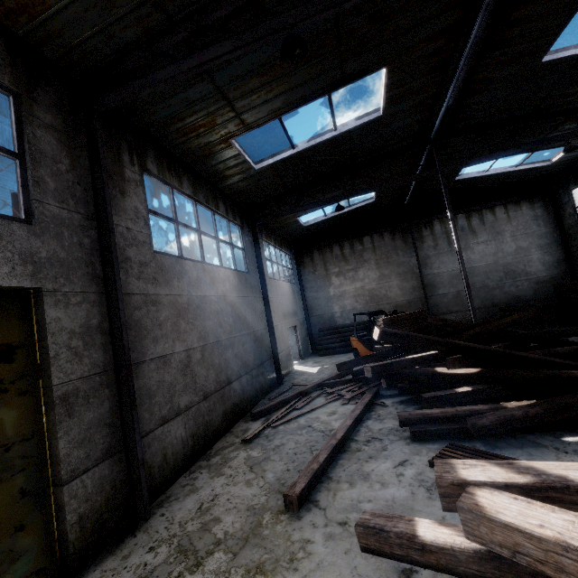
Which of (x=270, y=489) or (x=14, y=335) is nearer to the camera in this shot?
(x=14, y=335)

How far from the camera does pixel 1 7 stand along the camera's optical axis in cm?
412

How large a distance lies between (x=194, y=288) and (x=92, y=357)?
341cm

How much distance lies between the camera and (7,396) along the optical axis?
3672 mm

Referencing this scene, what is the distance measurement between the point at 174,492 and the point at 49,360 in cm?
338

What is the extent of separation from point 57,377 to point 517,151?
14.6 m

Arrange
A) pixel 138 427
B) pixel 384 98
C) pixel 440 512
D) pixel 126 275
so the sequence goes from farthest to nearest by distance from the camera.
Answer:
pixel 384 98
pixel 126 275
pixel 138 427
pixel 440 512

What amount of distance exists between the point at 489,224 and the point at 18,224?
70.4ft

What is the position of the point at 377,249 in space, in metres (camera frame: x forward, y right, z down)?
(19.48, 6.00, -2.65)

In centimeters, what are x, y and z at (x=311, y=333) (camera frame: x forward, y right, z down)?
(2028, 155, 314)

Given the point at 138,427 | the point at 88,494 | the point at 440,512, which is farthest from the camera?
the point at 138,427

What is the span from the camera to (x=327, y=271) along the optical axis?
2031 centimetres

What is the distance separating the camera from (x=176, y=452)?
19.7 feet

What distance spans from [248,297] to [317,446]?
6283mm

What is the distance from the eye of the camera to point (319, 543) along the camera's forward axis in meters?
3.67

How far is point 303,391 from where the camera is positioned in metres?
10.1

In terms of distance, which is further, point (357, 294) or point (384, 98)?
point (357, 294)

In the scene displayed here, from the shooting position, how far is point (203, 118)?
718 cm

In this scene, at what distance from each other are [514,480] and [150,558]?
15.1 feet

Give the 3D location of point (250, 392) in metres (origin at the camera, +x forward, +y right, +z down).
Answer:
(9.84, -1.31, 3.52)

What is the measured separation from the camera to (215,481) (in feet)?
18.3

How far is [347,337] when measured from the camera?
17.8 metres

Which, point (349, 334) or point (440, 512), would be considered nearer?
point (440, 512)
